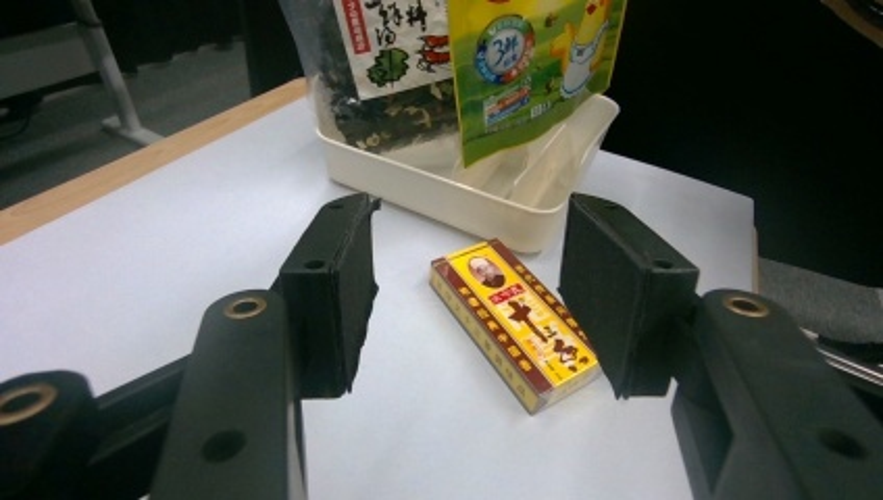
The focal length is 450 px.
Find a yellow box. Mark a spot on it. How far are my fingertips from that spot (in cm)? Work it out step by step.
Where the fingertips would meet: pixel (461, 230), depth ≈ 10.8 cm
Yellow box: pixel (525, 332), depth ≈ 28.0 cm
Forward = object depth - fingertip depth = 28.0 - 10.8 = 17.2 cm
Right of the fingertips ≈ 4.8 cm
Down from the fingertips ≈ 5.5 cm
Straight-line distance = √(forward² + right² + down²) = √(17.2² + 4.8² + 5.5²) = 18.7 cm
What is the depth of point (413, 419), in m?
0.256
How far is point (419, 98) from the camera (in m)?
0.384
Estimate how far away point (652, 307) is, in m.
0.080
